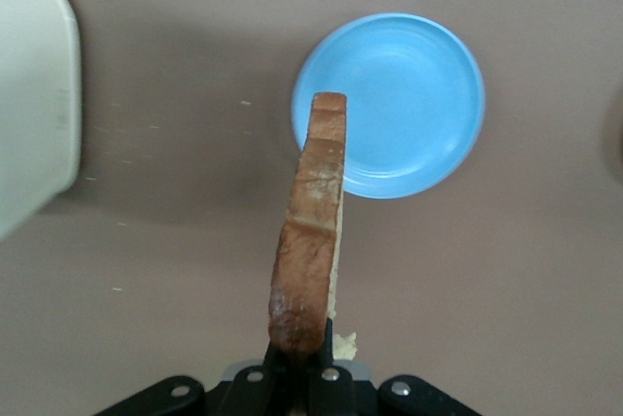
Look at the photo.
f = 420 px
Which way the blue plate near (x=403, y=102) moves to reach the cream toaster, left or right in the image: left.
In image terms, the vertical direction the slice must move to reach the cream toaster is up.
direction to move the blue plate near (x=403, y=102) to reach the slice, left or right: left
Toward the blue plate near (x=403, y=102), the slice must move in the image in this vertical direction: up.
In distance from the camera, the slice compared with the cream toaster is closer.
